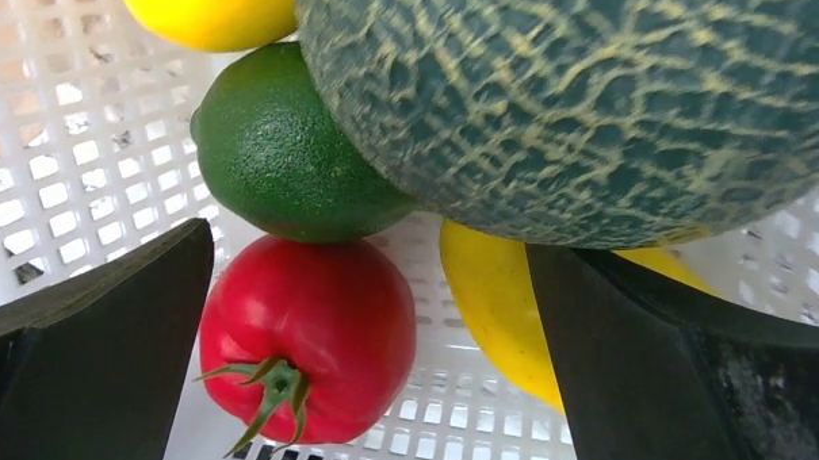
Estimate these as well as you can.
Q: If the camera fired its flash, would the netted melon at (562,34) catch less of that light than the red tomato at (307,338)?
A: no
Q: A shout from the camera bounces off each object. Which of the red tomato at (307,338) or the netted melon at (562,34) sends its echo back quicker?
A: the netted melon
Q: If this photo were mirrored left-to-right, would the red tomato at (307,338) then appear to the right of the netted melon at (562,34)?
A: yes
